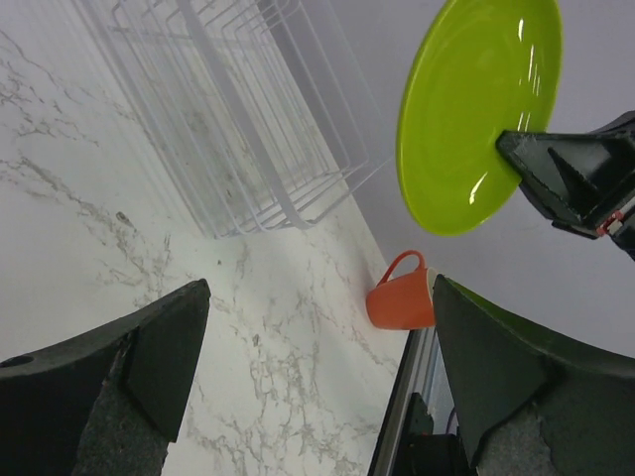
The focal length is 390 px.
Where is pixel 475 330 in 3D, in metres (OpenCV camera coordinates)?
(0.042, 0.025, 0.106)

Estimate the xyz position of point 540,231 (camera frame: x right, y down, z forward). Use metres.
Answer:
(0.359, -0.013, 0.639)

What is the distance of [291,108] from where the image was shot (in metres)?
0.577

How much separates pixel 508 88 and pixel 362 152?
45.0 centimetres

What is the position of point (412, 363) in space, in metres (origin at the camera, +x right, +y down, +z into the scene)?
(0.150, 0.208, 0.651)

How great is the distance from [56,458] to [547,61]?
304 millimetres

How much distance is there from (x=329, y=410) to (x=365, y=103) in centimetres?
48.5

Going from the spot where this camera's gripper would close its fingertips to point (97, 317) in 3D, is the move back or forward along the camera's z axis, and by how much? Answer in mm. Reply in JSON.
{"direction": "forward", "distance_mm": 110}

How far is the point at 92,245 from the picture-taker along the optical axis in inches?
10.68

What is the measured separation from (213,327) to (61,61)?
24.1cm

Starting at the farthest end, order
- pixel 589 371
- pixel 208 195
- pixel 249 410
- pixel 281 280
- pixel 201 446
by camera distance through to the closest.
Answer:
pixel 281 280 > pixel 208 195 > pixel 249 410 > pixel 201 446 > pixel 589 371

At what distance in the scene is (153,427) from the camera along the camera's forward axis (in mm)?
101

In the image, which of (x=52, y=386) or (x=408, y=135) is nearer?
(x=52, y=386)

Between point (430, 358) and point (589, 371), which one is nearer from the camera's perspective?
point (589, 371)

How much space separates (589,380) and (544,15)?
0.809ft

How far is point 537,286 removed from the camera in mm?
682

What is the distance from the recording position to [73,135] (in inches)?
11.19

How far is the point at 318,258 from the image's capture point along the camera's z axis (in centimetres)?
51.3

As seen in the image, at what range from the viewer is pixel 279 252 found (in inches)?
17.60

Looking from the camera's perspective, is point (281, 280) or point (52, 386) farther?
point (281, 280)

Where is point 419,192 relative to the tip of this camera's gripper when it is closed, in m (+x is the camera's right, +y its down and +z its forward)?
(0.058, -0.046, 0.078)

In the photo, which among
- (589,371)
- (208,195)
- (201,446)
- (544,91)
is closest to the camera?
(589,371)

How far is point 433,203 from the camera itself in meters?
0.239

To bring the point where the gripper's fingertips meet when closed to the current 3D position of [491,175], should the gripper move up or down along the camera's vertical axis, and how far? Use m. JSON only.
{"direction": "up", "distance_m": 0.063}

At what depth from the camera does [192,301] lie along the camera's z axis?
132 mm

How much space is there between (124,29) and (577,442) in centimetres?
43.4

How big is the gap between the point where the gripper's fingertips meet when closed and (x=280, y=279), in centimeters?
28.9
